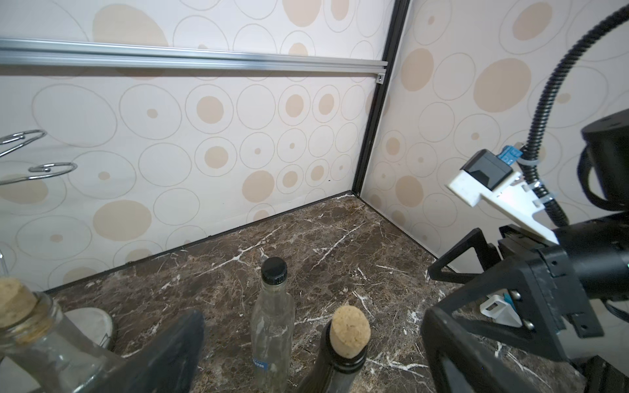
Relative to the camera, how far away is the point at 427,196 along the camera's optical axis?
2.333 feet

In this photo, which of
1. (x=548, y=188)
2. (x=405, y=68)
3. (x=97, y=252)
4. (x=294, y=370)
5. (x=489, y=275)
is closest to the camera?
(x=489, y=275)

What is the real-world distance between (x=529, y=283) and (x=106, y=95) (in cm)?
62.7

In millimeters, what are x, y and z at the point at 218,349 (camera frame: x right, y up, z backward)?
(-175, -271, -411)

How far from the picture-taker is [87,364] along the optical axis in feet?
0.565

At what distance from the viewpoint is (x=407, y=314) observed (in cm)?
50.5

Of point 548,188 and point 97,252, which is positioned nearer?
point 548,188

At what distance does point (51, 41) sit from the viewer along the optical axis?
1.038 ft

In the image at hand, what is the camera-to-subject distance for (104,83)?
39.0cm

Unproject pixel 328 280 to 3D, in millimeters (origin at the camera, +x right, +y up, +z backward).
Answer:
(41, -201, -554)

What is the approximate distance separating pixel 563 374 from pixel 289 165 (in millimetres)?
766

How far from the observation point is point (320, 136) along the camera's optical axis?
0.725 m

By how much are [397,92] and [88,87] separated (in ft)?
2.491

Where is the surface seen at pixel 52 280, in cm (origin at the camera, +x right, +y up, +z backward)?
(-57.2, -17.6, -48.4)

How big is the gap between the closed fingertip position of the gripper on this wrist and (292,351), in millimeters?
400

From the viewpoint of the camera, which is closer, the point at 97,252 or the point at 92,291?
the point at 92,291

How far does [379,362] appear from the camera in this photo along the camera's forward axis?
42.1cm

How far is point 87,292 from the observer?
469 mm

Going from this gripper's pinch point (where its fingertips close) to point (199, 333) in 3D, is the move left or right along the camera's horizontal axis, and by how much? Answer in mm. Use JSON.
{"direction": "left", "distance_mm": 47}

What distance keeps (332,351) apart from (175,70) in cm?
52.5

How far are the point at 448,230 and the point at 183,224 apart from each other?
77.9 cm

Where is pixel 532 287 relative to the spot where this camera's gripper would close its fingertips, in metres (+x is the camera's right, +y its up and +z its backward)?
(0.158, -0.011, -0.062)

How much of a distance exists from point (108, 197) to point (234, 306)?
0.351 m

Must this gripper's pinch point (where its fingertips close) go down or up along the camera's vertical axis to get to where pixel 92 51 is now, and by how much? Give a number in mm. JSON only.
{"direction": "up", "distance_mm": 260}

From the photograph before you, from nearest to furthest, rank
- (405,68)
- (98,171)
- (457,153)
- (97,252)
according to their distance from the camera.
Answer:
(98,171) → (97,252) → (457,153) → (405,68)

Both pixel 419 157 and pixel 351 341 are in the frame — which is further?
pixel 419 157

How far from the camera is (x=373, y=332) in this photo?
463mm
